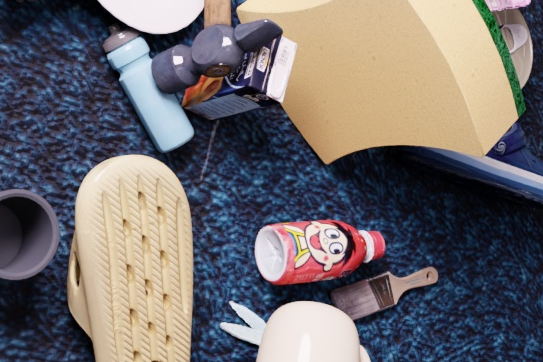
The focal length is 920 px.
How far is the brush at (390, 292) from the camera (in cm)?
100.0
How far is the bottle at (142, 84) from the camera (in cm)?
86.9
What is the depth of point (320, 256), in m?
0.904
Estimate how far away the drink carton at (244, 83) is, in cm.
87.2
